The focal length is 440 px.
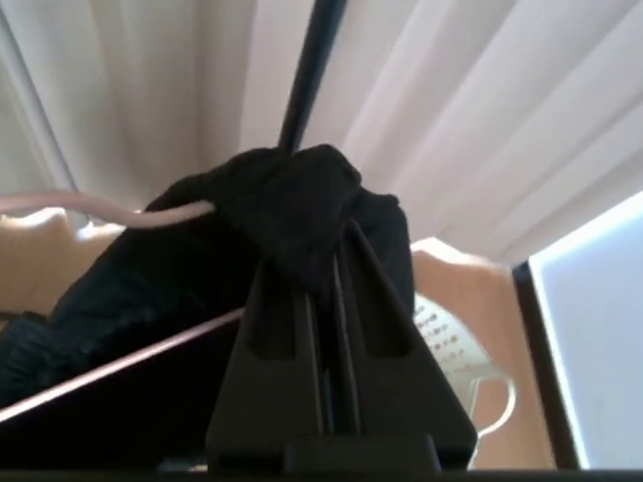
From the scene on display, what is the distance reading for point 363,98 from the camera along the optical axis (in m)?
0.85

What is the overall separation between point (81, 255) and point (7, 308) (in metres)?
0.24

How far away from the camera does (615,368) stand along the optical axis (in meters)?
1.18

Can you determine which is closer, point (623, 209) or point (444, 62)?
point (444, 62)

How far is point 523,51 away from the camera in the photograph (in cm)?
75.9

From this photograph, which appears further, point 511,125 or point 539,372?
point 539,372

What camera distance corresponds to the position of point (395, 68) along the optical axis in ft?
2.58

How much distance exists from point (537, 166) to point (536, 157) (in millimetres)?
39

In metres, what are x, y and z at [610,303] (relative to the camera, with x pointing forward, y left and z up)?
(1.216, -0.765, -0.166)

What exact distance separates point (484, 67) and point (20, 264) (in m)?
1.27

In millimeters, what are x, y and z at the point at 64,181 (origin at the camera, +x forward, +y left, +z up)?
(1066, 671, 156)

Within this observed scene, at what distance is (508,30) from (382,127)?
0.937 ft

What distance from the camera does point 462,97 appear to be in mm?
847

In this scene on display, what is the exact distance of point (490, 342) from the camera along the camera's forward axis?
1.47m

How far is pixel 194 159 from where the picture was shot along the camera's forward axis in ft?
3.41

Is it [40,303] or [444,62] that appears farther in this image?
[40,303]

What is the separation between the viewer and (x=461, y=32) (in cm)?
72.1

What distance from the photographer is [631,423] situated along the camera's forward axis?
1.12 meters

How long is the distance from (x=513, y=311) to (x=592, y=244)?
0.38 metres

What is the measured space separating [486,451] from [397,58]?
1.12 metres

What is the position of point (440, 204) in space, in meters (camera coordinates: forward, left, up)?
(1.183, -0.311, 0.098)
